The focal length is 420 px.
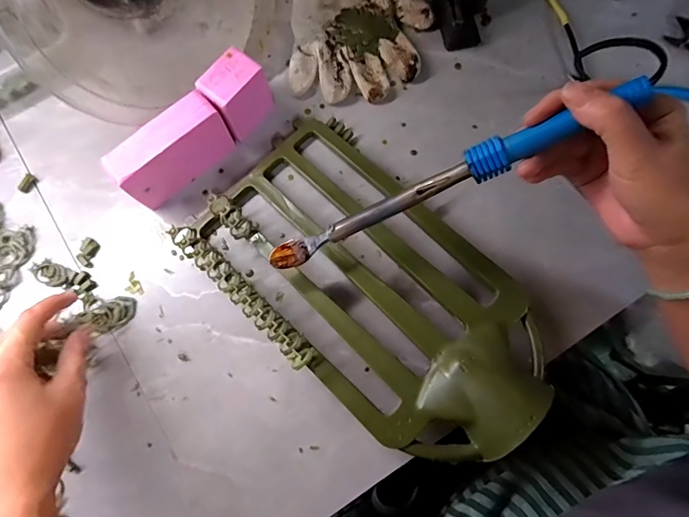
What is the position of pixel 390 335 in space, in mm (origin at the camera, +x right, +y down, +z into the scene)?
(44, 73, 403)

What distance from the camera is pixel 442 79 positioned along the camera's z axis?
1.529 ft

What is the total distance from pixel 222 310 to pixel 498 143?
11.09 inches

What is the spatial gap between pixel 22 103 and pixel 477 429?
0.559m

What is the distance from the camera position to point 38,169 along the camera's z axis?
438 millimetres

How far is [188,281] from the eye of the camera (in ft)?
1.348

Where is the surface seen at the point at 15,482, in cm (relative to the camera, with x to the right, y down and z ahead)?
(-20.3, 13.8, 26.2)

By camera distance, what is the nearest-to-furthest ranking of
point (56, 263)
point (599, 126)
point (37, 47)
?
point (599, 126) → point (37, 47) → point (56, 263)

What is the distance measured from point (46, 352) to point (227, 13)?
1.149 ft

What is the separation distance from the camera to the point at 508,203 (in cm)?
41.5

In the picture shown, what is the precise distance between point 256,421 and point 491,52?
456 mm

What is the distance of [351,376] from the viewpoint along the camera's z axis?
1.283ft

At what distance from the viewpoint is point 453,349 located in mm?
354

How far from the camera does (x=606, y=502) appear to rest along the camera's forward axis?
0.847ft

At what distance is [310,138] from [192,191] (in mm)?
132

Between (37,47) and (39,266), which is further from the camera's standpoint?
(39,266)

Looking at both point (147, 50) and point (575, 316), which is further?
point (147, 50)

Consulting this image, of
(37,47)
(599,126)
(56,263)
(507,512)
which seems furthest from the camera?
(56,263)

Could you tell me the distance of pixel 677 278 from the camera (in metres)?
0.295

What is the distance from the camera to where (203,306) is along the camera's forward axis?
0.406 metres

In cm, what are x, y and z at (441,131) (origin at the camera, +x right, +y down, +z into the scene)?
(10.1, -13.3, 44.2)

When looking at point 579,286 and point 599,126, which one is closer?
point 599,126

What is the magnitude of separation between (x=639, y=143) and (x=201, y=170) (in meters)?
0.367
